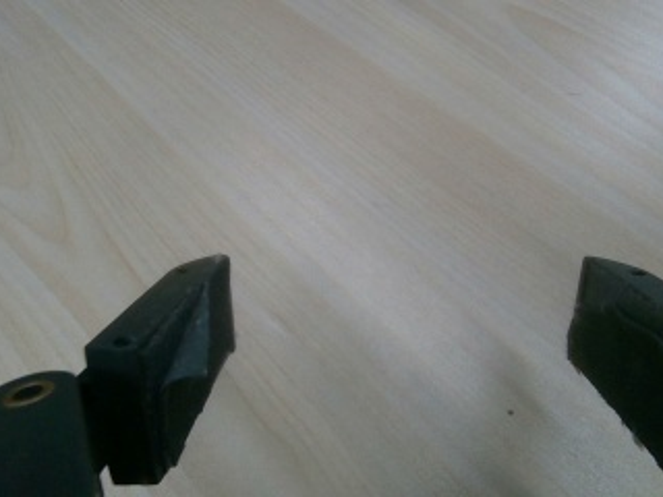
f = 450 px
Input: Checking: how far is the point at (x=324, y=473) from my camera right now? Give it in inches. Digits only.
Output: 5
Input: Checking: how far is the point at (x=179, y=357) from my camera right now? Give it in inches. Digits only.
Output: 3
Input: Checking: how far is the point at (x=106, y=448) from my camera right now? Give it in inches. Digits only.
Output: 3
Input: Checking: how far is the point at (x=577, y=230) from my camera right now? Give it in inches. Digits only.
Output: 5
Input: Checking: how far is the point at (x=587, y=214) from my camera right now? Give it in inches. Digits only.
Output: 6
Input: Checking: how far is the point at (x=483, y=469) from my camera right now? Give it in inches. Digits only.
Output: 4
